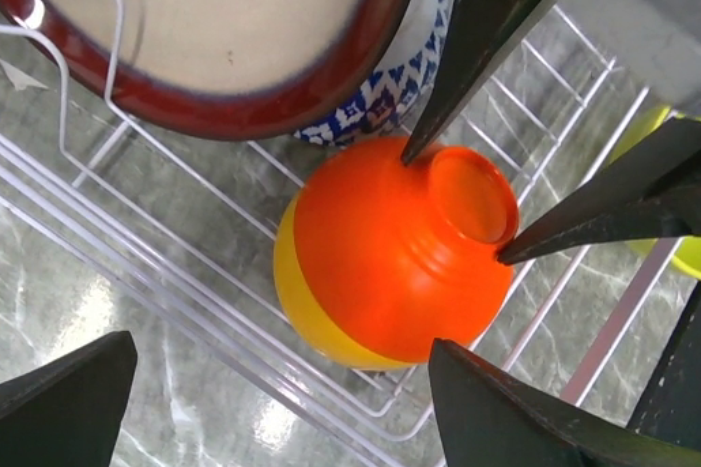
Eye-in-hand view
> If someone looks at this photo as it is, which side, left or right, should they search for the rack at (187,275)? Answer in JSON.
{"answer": "left"}
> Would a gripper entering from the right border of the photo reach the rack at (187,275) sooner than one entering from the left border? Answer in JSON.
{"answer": "no"}
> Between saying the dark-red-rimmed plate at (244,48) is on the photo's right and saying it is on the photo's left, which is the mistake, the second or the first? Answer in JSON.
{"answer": "the first"}
